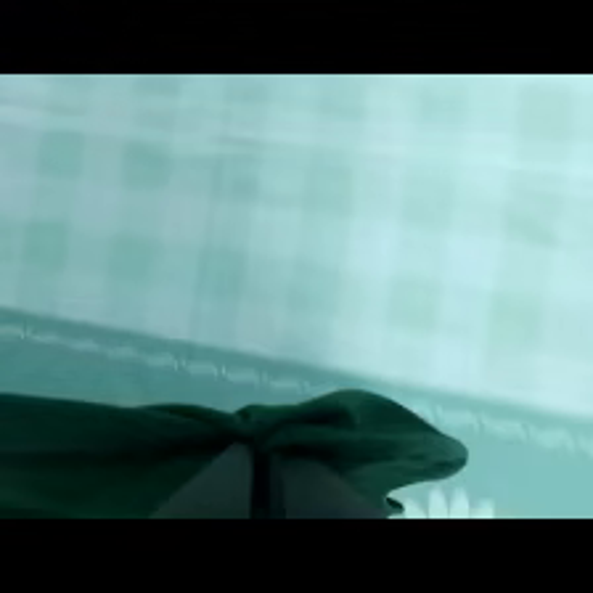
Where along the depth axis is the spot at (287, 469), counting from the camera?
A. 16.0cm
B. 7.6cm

A

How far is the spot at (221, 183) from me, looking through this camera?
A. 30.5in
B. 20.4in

B

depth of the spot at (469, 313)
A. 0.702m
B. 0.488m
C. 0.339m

B

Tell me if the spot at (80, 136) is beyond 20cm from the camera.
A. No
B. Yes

B

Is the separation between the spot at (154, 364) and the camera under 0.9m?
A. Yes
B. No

A

